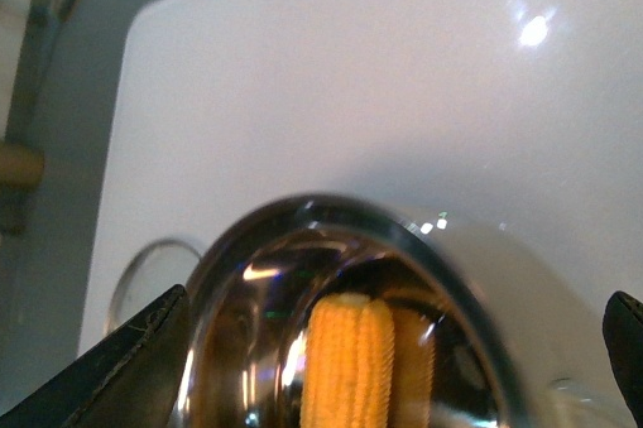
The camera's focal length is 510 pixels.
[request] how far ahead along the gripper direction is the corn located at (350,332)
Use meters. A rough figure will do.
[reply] It's 0.13 m.
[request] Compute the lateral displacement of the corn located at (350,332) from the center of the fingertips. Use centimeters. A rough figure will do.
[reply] About 1 cm to the left.
